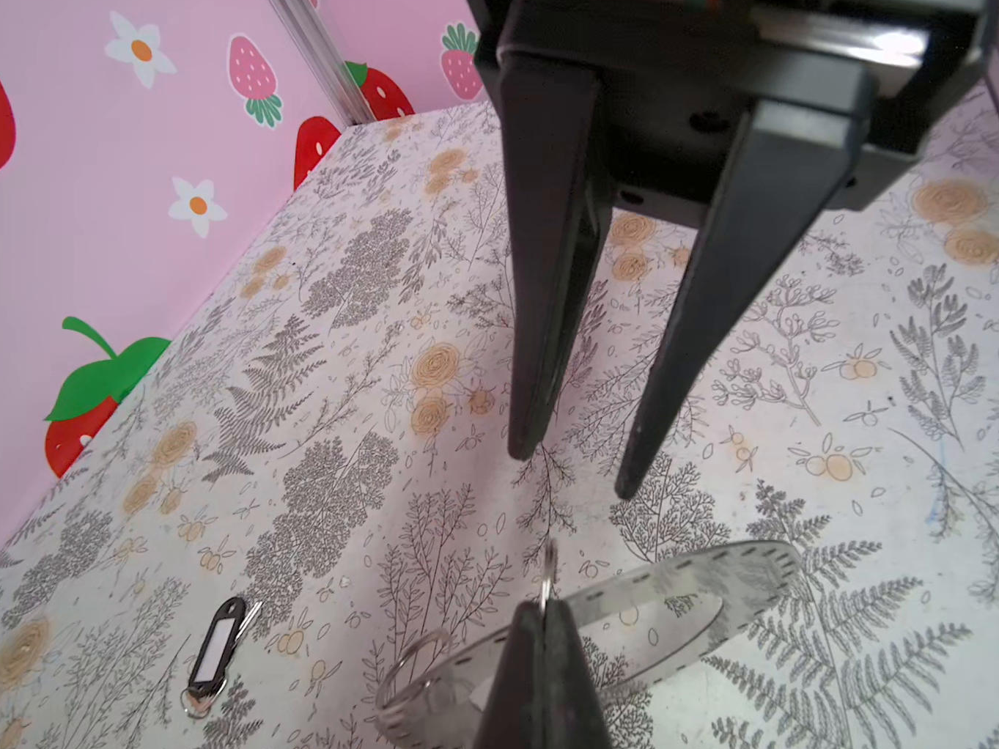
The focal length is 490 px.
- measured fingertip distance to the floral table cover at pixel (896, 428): 23.0cm
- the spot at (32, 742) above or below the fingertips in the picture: below
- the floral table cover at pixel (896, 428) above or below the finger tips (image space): above
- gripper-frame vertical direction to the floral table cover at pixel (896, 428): down
